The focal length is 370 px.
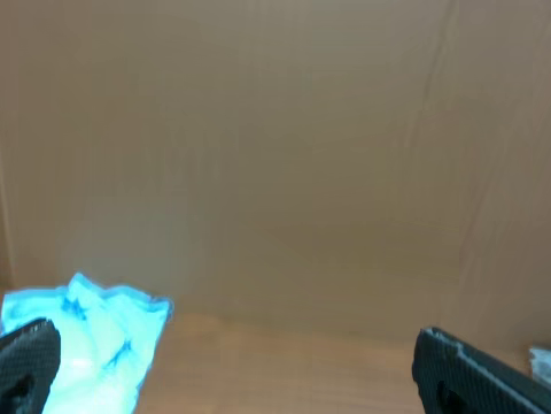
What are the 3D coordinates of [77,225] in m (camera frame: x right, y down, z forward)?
(-0.359, 0.034, 0.644)

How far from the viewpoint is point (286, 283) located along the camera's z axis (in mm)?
683

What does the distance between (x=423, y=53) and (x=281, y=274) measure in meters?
0.416

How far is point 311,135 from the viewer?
598 millimetres

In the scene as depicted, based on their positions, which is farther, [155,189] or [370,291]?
[370,291]

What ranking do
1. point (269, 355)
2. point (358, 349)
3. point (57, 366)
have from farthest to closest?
point (358, 349) → point (269, 355) → point (57, 366)

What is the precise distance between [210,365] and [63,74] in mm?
515

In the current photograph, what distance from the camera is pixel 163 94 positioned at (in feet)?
1.885

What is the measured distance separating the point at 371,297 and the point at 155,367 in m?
0.391

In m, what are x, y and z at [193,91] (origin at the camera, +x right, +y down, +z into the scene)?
(-0.129, -0.180, 0.573)

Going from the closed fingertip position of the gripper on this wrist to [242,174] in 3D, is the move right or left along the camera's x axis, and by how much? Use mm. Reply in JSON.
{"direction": "left", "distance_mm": 45}

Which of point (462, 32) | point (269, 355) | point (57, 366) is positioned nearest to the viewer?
point (57, 366)

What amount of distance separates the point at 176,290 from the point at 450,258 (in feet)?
1.616

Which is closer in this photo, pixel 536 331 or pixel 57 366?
pixel 57 366

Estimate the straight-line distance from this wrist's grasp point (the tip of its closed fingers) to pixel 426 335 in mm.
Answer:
47

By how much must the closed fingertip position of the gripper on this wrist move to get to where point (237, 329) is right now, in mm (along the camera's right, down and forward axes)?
(-62, 191, 586)

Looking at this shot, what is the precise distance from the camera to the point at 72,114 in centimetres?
58.1

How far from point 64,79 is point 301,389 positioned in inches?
23.76

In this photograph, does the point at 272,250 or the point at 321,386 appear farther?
the point at 272,250

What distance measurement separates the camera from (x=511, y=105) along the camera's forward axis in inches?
23.22

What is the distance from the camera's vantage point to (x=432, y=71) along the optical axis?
1.875 feet

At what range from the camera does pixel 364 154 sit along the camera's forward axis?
2.002ft

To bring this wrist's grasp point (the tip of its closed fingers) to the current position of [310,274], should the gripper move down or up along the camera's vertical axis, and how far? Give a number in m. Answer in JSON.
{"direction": "down", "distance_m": 0.086}

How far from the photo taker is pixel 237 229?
64.9cm

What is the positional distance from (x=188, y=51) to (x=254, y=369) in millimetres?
502

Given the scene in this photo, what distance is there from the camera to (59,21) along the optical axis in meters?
0.536

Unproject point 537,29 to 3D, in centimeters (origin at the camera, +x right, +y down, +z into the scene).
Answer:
(36.5, -24.8, 55.5)
